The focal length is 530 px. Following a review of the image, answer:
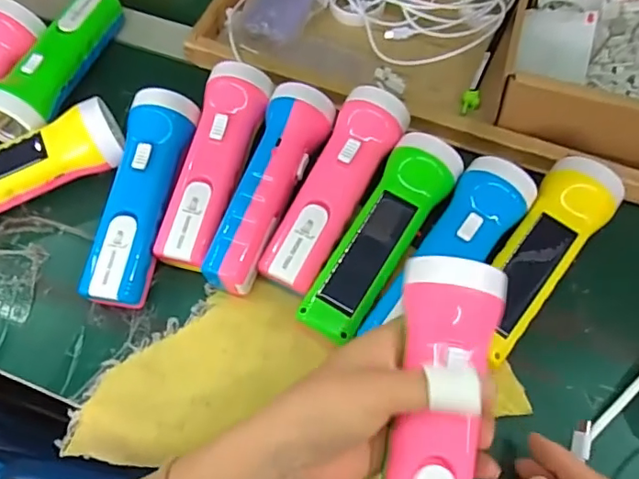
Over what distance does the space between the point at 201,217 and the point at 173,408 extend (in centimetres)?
13.0

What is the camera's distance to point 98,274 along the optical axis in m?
0.362

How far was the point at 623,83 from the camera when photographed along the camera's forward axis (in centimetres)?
44.9

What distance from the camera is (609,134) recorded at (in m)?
0.436

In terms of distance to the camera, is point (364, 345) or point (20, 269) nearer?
point (364, 345)

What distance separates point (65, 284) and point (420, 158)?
0.278 metres

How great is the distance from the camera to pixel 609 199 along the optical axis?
0.372 meters

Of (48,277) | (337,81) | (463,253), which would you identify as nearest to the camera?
(463,253)

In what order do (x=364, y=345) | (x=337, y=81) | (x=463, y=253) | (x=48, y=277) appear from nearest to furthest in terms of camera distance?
(x=364, y=345) → (x=463, y=253) → (x=48, y=277) → (x=337, y=81)

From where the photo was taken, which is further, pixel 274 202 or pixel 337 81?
pixel 337 81

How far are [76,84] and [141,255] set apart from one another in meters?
0.183

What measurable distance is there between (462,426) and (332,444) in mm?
67

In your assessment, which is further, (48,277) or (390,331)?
(48,277)

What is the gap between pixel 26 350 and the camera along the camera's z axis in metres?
0.376

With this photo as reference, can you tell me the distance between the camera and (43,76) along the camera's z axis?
17.00 inches

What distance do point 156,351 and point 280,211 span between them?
0.428 ft

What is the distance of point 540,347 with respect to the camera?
0.376 metres

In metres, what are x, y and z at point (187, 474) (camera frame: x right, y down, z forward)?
(-0.067, 0.119, 0.269)

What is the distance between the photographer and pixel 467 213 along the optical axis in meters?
0.368

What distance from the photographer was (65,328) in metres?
0.381

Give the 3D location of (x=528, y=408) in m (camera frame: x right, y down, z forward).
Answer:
(0.136, 0.111, 0.348)

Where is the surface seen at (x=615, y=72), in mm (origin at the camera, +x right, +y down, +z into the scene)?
(253, -143, 456)

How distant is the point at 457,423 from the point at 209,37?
38.4 cm
